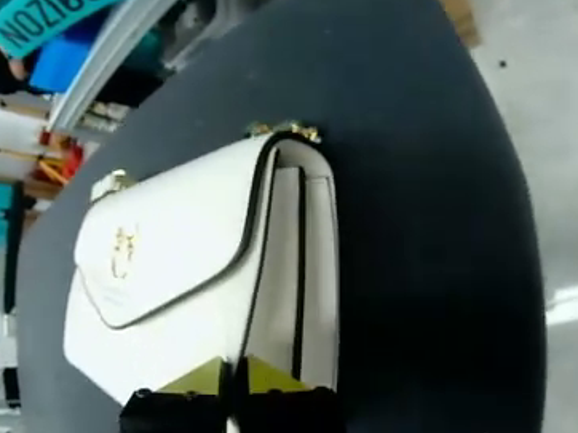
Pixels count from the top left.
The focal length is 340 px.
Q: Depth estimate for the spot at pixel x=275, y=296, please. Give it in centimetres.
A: It's about 13.1 centimetres away.
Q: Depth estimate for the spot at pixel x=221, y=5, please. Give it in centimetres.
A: It's roughly 89.8 centimetres from the lens.
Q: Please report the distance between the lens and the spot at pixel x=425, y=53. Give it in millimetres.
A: It's 140 millimetres away.
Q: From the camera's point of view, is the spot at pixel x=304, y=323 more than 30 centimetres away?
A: nope
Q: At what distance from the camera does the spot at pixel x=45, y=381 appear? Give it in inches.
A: That's 18.4 inches.
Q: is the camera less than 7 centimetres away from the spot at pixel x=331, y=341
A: nope
